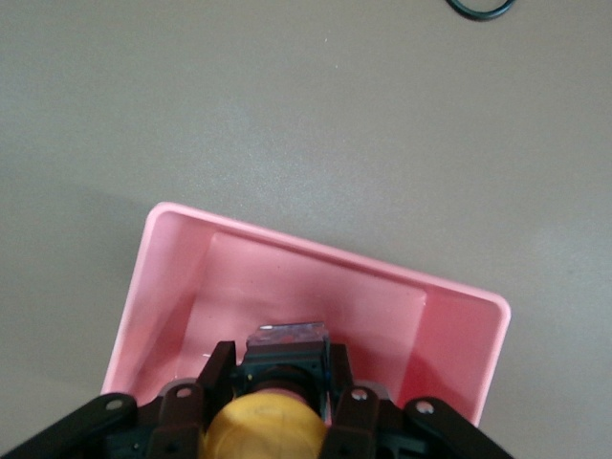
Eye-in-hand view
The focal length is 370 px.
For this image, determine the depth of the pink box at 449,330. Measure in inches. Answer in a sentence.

From the viewpoint of this photo, the pink box at 449,330 is 7.3 inches away.

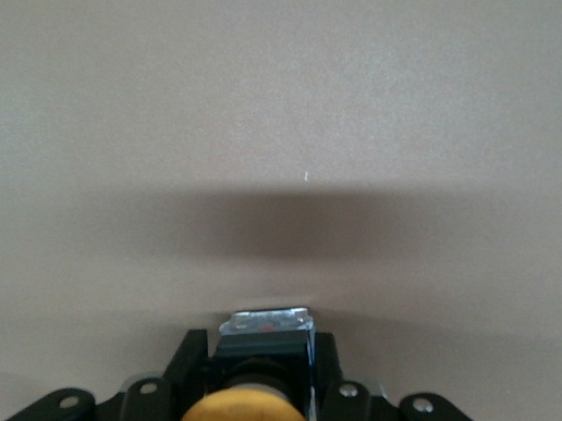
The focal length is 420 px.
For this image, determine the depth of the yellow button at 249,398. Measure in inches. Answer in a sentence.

From the viewpoint of this photo, the yellow button at 249,398 is 4.2 inches away.

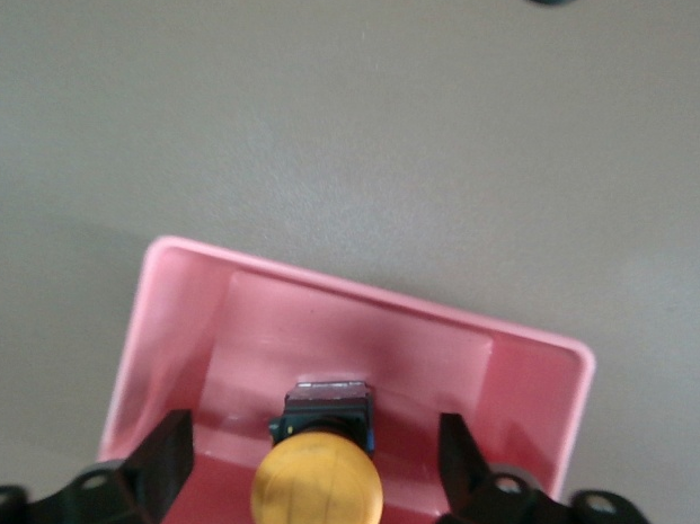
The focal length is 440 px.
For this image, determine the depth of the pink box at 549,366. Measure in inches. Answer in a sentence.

From the viewpoint of this photo, the pink box at 549,366 is 6.4 inches away.

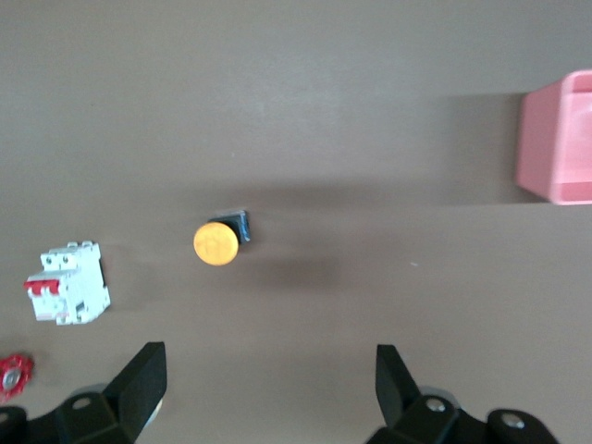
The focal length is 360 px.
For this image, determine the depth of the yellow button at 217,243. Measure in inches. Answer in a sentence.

From the viewpoint of this photo, the yellow button at 217,243 is 12.5 inches away.

